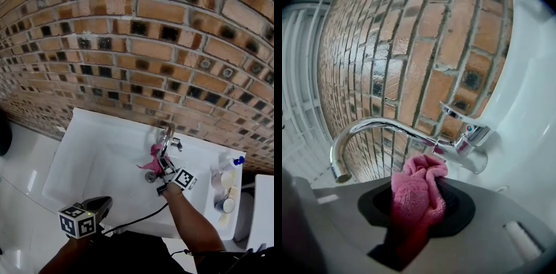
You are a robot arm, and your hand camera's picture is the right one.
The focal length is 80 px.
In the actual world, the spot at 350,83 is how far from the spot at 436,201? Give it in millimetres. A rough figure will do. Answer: 478 mm
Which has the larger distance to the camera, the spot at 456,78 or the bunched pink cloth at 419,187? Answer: the spot at 456,78
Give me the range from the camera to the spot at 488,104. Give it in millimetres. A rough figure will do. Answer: 138 mm
